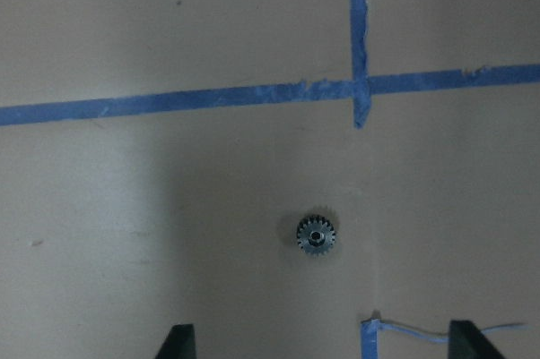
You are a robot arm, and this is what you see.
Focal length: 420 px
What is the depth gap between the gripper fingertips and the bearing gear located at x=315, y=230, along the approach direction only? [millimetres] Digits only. 78
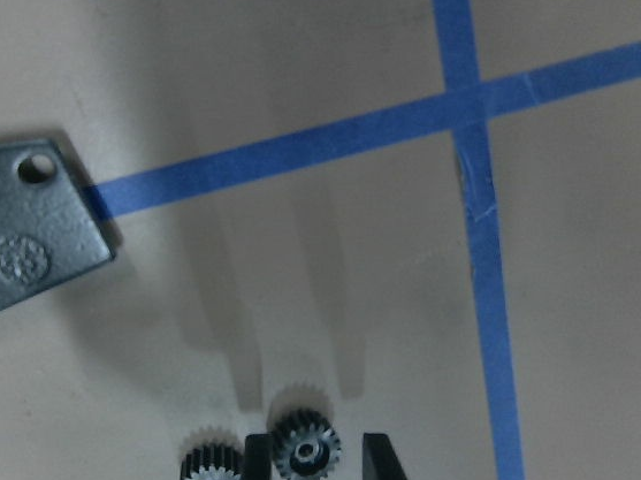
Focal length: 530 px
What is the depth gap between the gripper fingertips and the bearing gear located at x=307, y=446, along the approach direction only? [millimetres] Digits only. 14
